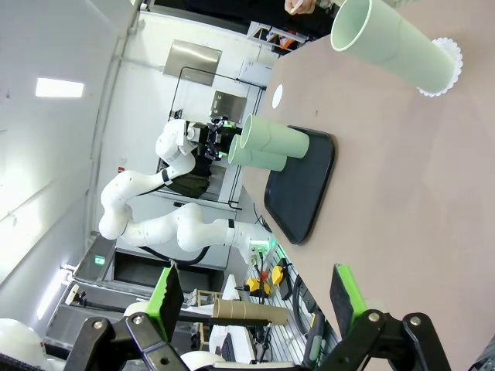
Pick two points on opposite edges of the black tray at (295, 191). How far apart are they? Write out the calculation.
Real size ≈ 26.5 cm
Opposite edges: (281, 230), (315, 131)
Apparent size = √((315 - 281)² + (230 - 131)²) = 105 px
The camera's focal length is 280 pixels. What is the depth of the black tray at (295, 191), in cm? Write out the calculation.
Distance from the camera = focal length · real size / apparent size = 280 · 26.5 / 105 = 70.7 cm
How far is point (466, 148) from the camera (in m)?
0.258
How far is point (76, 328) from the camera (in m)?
2.847
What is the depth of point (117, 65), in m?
3.689
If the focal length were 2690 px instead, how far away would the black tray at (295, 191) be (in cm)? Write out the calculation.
Distance from the camera = focal length · real size / apparent size = 2690 · 26.5 / 105 = 678.9 cm
